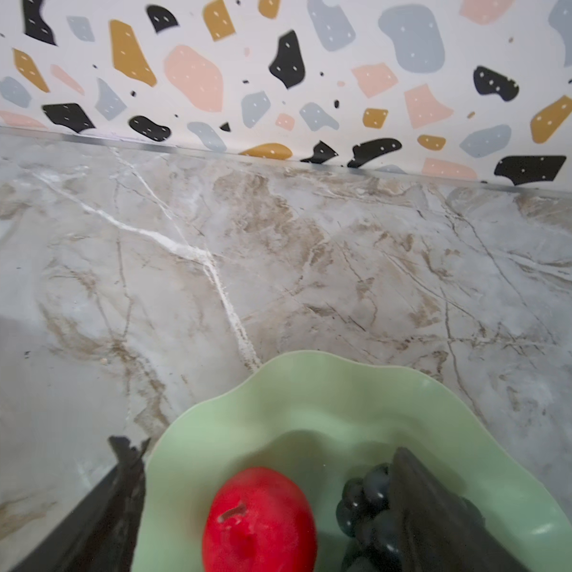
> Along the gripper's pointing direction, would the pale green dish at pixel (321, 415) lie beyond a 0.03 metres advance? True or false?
True
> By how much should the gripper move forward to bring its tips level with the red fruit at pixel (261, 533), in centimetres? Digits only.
2.5
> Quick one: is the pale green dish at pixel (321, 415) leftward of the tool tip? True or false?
False
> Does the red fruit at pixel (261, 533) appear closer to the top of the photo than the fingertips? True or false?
False
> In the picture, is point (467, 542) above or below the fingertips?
Below
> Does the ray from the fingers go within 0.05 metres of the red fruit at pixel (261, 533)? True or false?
False
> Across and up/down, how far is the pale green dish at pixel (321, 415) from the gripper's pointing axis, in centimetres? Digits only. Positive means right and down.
[3.1, 6.6]
